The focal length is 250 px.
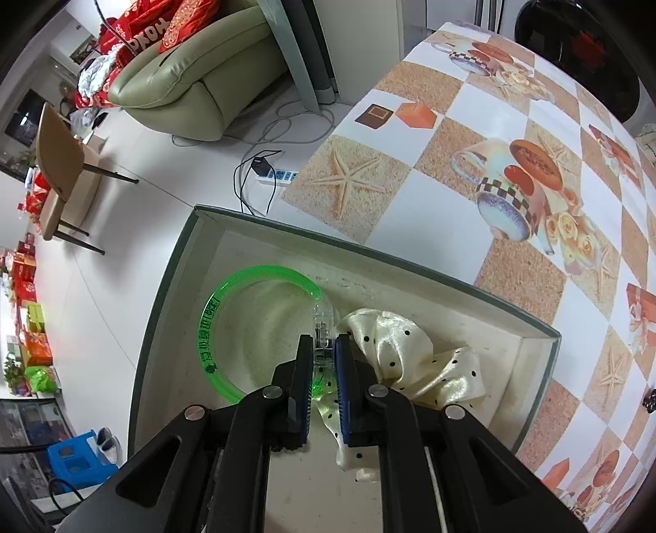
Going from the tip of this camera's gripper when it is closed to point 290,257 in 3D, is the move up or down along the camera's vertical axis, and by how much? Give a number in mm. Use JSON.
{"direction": "up", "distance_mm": 49}

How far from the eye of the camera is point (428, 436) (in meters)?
0.061

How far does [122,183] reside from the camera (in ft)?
3.630

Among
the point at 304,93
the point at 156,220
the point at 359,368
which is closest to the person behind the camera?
the point at 359,368

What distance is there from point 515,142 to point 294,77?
86.2cm

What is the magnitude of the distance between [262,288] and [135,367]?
1128 millimetres

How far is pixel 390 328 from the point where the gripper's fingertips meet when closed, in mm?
38

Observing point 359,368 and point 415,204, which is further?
point 415,204

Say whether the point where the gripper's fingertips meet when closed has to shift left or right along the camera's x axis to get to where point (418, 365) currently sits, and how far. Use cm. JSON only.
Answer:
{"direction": "right", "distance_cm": 4.1}

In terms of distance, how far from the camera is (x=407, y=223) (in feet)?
0.455

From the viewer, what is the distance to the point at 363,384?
81 mm

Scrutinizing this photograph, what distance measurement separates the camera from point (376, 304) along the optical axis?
131 mm

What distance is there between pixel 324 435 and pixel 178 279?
0.407 ft

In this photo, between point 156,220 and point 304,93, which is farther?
point 156,220

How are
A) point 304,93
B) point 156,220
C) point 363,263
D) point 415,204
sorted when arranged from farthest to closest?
point 156,220, point 304,93, point 415,204, point 363,263

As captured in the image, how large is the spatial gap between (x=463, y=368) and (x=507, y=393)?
0.050 meters

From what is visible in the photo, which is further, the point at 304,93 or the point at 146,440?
the point at 304,93

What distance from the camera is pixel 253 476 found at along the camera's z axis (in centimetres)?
4.2

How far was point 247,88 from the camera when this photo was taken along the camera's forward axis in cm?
66.5

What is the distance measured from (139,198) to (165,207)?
0.943ft

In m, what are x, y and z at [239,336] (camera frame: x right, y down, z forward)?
(-0.048, 0.034, 0.141)

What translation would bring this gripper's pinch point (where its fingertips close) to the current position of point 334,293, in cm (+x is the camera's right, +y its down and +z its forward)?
(0.6, -2.9, 0.8)

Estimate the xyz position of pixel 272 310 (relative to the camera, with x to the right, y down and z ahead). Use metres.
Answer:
(-0.028, 0.017, 0.142)

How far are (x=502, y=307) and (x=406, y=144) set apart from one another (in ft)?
0.396

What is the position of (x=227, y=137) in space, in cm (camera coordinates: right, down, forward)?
(-41.3, -62.4, 93.1)

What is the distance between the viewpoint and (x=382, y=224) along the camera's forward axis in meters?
0.142

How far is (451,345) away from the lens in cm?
11.8
